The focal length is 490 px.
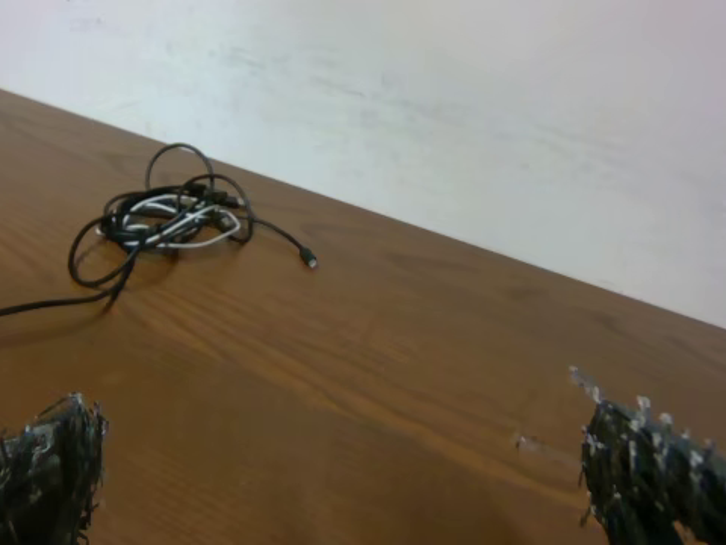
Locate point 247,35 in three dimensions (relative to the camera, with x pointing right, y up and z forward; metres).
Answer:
(-0.145, 0.297, 0.603)

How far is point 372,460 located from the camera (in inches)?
12.09

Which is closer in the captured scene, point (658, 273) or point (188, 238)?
point (188, 238)

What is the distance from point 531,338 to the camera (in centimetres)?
46.8

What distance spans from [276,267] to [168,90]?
0.37 m

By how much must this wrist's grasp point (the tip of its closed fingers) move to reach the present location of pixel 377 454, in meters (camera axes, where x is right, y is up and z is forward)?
(0.015, -0.081, 0.217)

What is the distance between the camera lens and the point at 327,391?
1.143ft

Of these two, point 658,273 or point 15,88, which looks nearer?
point 658,273

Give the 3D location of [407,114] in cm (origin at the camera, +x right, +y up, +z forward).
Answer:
(5.2, 18.7, 58.4)

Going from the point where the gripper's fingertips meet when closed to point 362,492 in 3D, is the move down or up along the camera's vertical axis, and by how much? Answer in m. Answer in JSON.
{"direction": "down", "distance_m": 0.093}

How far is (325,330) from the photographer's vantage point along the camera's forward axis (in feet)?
1.34

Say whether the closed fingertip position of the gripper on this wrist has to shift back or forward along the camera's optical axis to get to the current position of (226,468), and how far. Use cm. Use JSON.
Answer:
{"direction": "forward", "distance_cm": 18.3}

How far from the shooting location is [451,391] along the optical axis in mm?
379

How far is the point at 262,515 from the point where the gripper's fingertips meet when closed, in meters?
0.20

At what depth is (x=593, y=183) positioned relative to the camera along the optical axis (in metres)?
0.56

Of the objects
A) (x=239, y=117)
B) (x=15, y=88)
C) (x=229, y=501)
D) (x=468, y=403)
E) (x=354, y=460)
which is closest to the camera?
(x=229, y=501)

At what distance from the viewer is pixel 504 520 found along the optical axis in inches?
11.51

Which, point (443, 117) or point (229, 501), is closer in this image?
point (229, 501)

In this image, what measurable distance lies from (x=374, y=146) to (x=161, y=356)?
38.1cm

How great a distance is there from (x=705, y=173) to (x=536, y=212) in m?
0.17

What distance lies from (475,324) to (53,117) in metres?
0.68

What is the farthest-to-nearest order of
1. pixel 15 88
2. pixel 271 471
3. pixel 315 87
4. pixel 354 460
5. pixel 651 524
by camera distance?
pixel 15 88 → pixel 315 87 → pixel 354 460 → pixel 271 471 → pixel 651 524

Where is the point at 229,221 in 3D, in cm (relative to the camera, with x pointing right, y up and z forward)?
(-14.5, 5.5, 52.2)

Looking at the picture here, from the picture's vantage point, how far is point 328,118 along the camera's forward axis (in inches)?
24.24

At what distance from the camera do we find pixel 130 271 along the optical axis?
416 mm

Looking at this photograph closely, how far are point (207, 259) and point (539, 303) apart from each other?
34.4 centimetres
